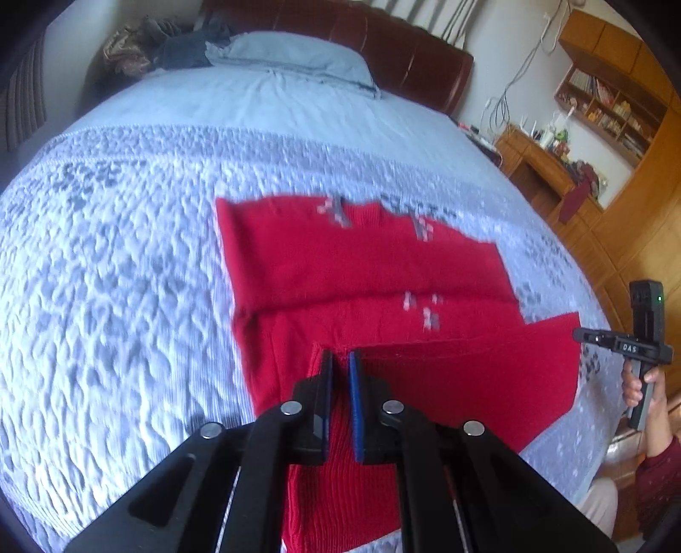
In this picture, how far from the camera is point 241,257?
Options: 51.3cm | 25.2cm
25.2cm
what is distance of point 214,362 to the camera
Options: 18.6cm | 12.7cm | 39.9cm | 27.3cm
18.6cm
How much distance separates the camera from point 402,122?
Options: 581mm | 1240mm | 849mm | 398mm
849mm
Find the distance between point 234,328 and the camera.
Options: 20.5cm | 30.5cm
20.5cm
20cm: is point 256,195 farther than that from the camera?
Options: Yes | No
Yes
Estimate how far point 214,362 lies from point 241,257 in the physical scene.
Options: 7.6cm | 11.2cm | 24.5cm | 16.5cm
11.2cm
